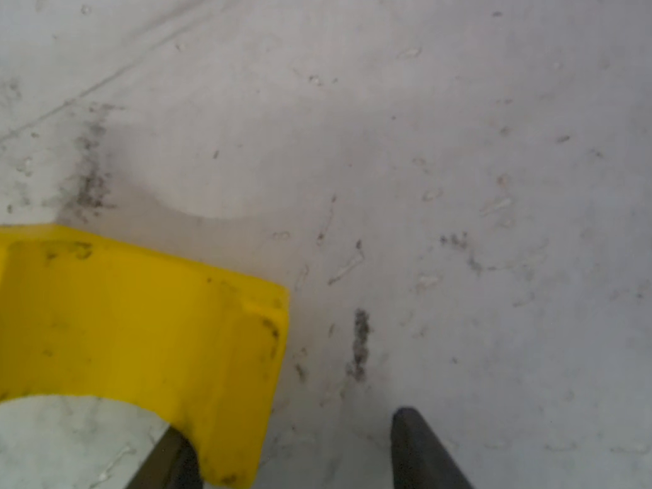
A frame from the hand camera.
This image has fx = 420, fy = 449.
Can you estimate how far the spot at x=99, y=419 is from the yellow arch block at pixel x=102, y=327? 1.2 inches or so.
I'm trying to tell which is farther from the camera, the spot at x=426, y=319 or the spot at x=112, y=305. The more distant is the spot at x=426, y=319.
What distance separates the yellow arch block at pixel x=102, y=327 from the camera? Somewhere near 3.2 inches.
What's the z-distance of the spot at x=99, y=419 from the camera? Close to 4.0 inches.
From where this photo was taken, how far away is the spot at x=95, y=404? Depth: 3.9 inches.
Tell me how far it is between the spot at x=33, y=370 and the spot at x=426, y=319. It comes to 3.2 inches.
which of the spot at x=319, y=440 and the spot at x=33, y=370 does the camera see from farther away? The more distant is the spot at x=319, y=440.
